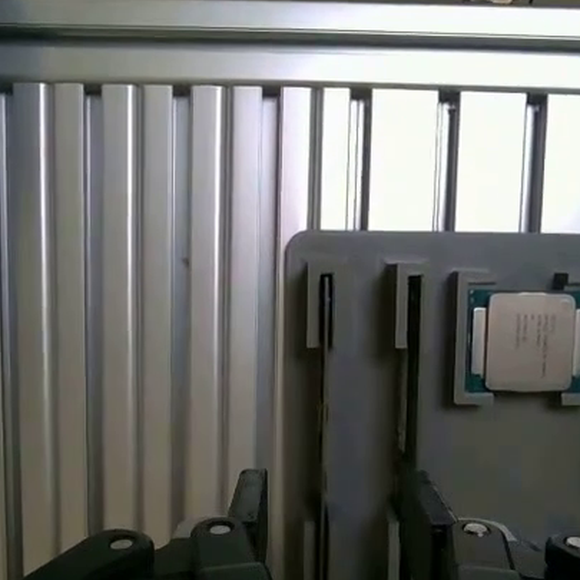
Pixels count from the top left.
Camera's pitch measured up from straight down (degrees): 0°
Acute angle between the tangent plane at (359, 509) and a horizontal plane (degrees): 1°
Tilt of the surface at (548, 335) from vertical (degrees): 89°
